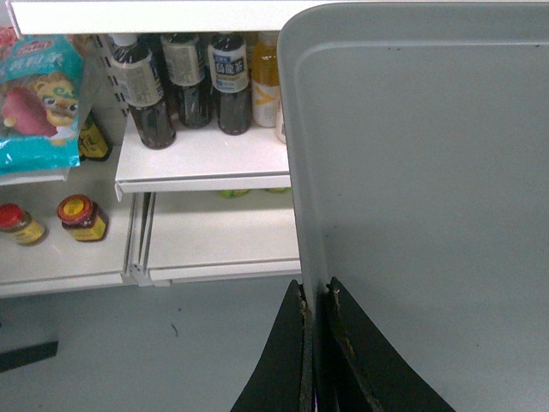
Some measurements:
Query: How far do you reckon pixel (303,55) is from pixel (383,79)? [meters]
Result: 0.038 m
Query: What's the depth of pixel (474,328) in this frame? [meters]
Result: 0.100 m
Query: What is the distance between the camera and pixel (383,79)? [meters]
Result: 0.155 m
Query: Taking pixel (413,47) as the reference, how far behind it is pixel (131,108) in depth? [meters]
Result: 0.407 m
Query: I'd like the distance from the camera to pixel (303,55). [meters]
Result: 0.158 m
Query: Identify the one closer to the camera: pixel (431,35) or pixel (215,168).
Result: Pixel (431,35)
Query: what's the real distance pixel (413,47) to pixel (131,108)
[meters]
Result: 0.521 m
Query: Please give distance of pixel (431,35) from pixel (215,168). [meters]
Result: 0.500 m
